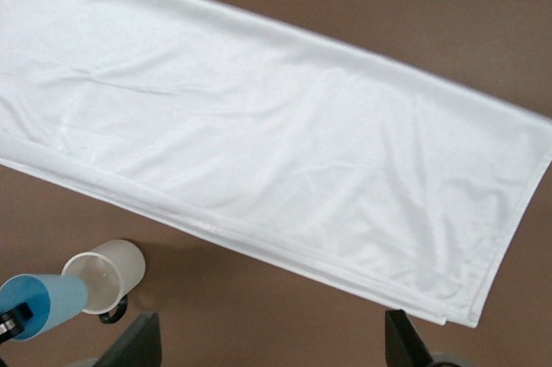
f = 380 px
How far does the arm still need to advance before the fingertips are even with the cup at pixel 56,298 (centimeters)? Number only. 29.6
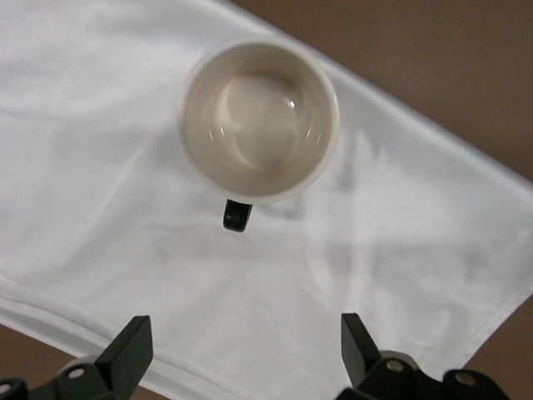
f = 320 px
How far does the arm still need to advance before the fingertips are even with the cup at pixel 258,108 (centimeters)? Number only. 11.8
